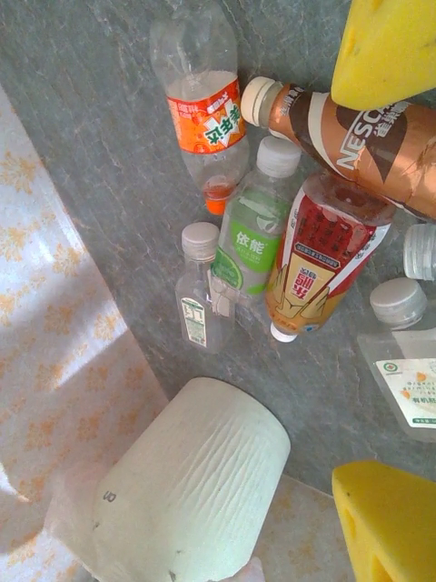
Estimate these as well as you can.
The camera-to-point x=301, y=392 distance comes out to 19.5 inches.
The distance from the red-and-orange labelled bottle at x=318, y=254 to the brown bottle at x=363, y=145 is 3.2 inches.
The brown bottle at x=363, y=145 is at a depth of 8.2 inches.
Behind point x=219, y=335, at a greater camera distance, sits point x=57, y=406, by 6.2 inches.
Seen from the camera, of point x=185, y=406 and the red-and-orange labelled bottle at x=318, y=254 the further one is point x=185, y=406.
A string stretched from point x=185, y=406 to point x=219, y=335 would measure 8.4 inches.
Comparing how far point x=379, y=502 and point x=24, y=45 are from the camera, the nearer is point x=379, y=502.
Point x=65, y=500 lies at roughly 18.6 inches from the camera.
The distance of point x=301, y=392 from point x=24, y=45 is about 21.1 inches.
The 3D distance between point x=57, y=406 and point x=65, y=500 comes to 6.1 inches.
